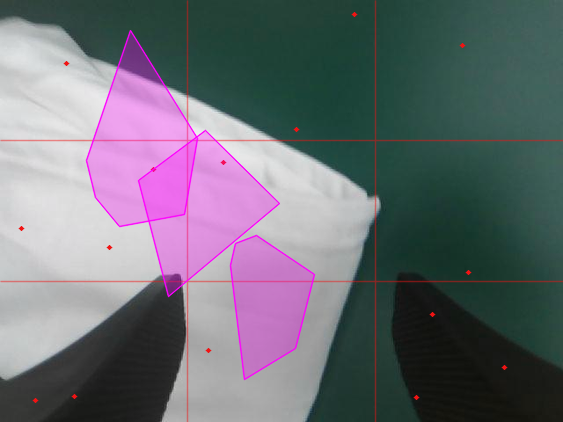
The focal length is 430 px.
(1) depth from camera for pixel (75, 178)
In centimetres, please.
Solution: ~26 cm.
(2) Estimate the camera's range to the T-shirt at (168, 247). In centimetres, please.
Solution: ~24 cm.
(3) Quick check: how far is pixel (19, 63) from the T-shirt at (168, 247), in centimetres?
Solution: ~15 cm.
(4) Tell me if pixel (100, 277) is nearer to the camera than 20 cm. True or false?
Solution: False.
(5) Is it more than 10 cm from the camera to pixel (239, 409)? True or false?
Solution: True.
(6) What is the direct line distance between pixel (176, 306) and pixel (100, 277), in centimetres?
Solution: ~16 cm.
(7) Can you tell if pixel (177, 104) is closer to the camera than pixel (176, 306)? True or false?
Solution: False.
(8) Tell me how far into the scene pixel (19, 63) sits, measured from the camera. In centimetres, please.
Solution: ~26 cm.
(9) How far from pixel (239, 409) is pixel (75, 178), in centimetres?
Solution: ~16 cm.
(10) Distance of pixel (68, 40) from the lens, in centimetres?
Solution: ~26 cm.
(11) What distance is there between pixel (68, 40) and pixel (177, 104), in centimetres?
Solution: ~9 cm.
